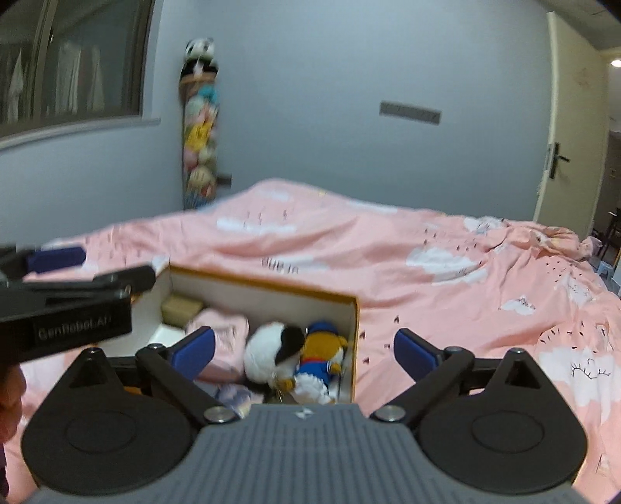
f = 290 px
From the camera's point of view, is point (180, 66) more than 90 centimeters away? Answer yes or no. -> yes
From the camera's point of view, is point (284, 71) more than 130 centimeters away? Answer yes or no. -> yes
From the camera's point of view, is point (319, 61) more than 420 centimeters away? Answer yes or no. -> no
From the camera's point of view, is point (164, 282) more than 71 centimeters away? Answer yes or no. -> no
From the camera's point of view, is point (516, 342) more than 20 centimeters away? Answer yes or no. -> yes
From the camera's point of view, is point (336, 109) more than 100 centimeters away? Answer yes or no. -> yes
